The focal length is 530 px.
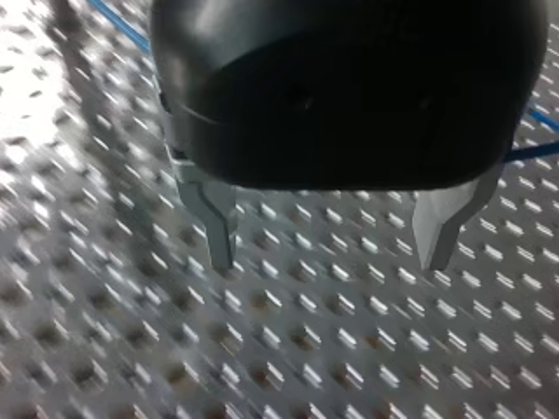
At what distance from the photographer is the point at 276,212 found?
22.1cm

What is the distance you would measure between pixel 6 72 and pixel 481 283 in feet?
0.739

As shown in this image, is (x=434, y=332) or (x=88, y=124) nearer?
(x=434, y=332)

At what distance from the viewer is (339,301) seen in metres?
0.201

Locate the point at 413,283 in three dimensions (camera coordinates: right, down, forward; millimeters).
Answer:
(54, 30, 212)

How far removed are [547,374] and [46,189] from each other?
0.671 ft

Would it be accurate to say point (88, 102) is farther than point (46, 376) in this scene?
Yes

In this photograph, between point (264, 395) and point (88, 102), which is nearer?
point (264, 395)

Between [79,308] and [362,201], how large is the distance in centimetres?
12.2

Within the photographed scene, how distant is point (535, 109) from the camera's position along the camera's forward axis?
29.3 centimetres

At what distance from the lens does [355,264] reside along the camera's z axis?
21.2 cm

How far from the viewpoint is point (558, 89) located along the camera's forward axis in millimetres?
310

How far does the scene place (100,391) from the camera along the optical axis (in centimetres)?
16.7

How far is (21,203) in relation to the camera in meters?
0.202

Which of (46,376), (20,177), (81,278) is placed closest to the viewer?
(46,376)

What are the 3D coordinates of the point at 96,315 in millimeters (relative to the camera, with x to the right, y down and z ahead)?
(-62, 36, 181)

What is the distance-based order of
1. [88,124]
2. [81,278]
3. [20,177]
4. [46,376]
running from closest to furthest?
[46,376], [81,278], [20,177], [88,124]

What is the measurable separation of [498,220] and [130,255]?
0.529 ft

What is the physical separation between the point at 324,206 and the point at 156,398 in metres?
0.103

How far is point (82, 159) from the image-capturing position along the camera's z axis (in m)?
0.219

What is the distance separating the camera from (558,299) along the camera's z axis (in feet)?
0.723

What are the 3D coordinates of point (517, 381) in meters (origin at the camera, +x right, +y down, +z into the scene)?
(0.089, 0.064, 0.195)
